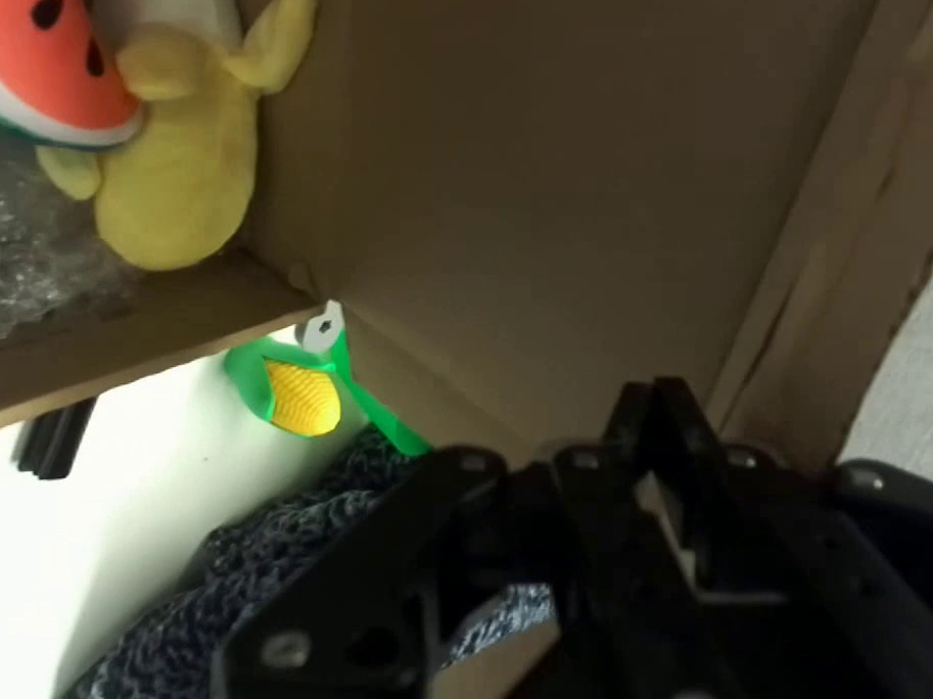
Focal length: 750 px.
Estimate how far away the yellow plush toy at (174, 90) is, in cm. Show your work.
Real size: about 5.8 cm
Edges: (123, 48), (258, 160)
Size in the image = sqrt((258 - 123)^2 + (160 - 48)^2) = 175 px
Depth = focal length * real size / size in the image = 750 * 5.8 / 175 = 24.9 cm
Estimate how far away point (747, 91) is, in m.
0.157
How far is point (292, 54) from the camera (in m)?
0.264
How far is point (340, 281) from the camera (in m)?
0.290
